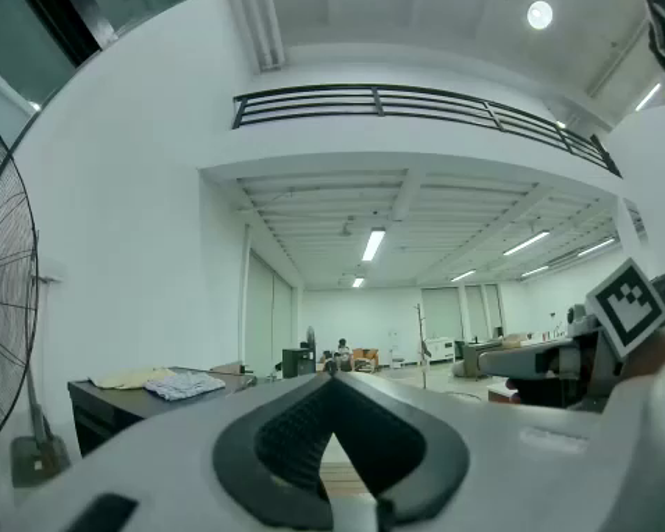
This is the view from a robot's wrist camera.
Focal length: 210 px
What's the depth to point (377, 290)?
~641.9 centimeters
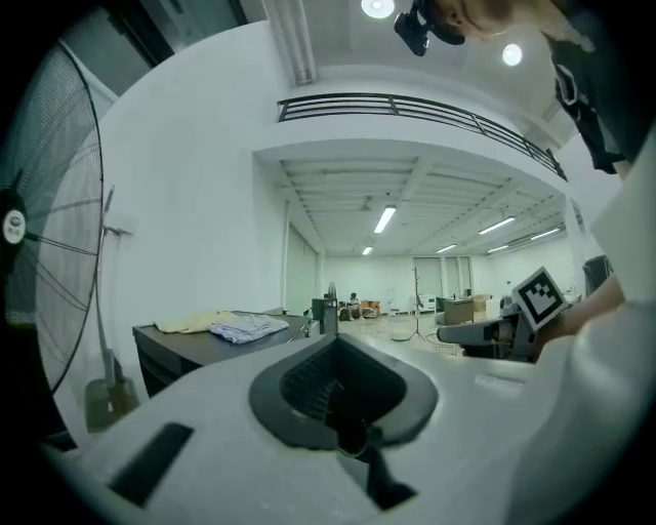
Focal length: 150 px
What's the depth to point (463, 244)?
~466.0 centimeters
